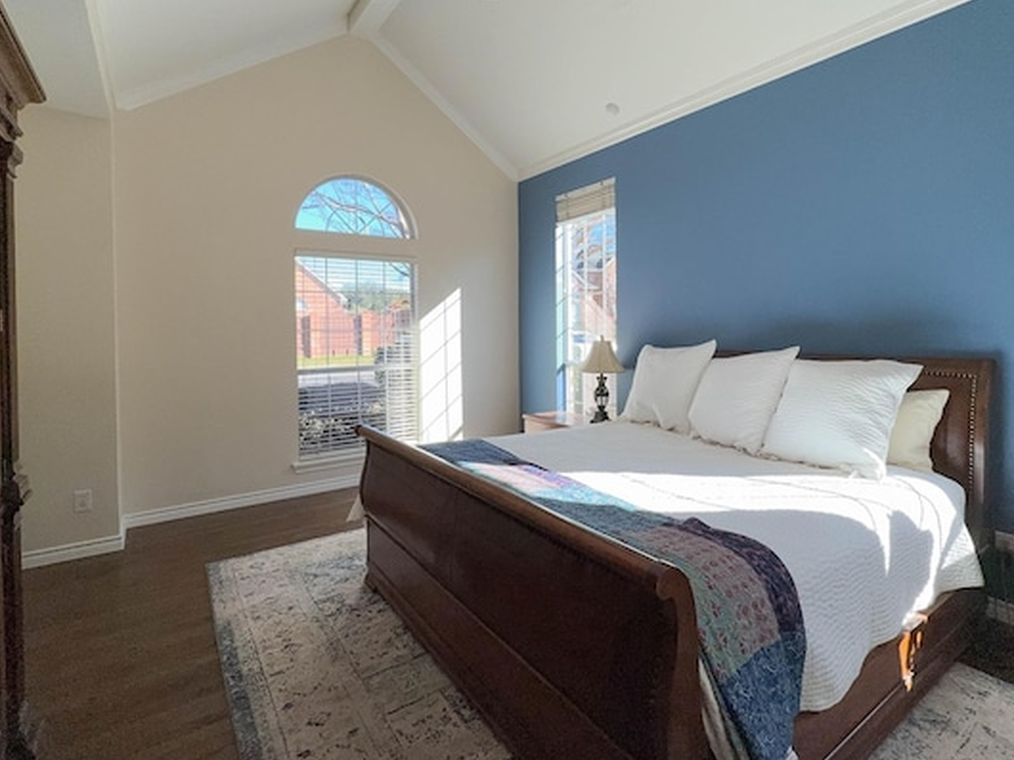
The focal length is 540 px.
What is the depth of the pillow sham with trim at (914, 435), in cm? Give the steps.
Edges: (927, 389), (909, 469)
Actual span ≈ 35.3 cm
Apparent span = √((927 − 909)² + (469 − 389)²) = 82 px
Depth = focal length × actual span / apparent span = 540 × 35.3 / 82 = 232.5 cm
